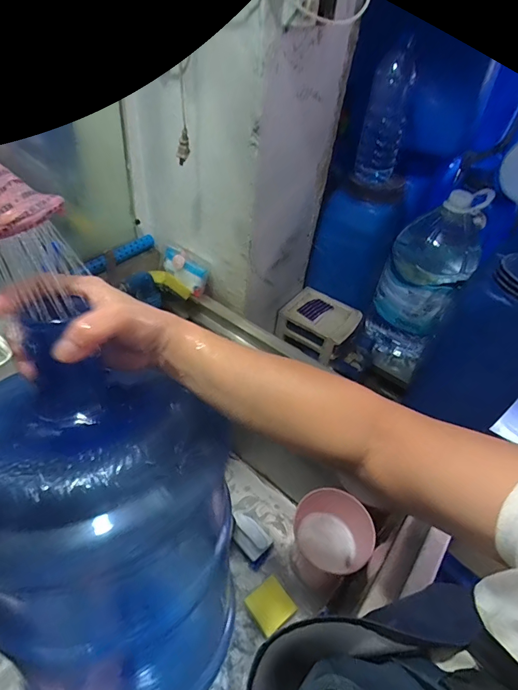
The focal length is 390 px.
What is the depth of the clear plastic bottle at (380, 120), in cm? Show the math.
Edges: (404, 37), (369, 187)
Physical size across the view ≈ 29.7 cm
Apparent size = √((404 − 369)² + (187 − 37)²) = 154 px
Distance = focal length × physical size ÷ apparent size = 390 × 29.7 ÷ 154 = 75.2 cm
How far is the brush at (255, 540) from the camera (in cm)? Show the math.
Edges: (233, 516), (266, 559)
Physical size across the view ≈ 11.6 cm
Apparent size = √((266 − 233)² + (559 − 516)²) = 54 px
Distance = focal length × physical size ÷ apparent size = 390 × 11.6 ÷ 54 = 83.8 cm
